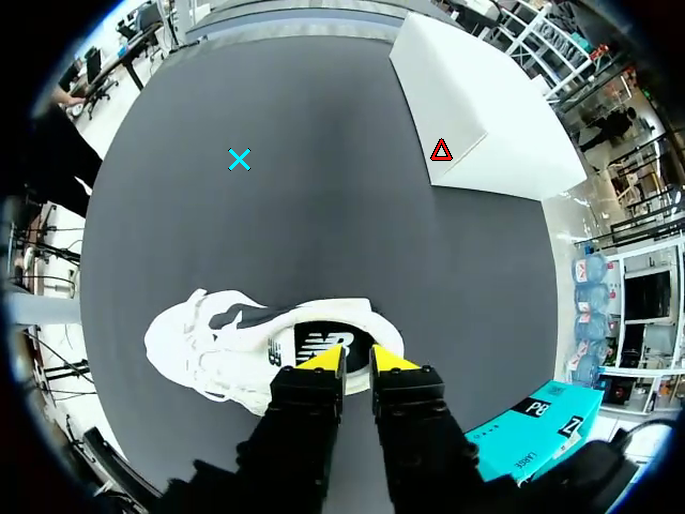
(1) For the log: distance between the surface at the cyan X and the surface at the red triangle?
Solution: 28 cm
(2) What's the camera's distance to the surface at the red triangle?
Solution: 26 cm
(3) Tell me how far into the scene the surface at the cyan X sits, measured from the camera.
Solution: 26 cm
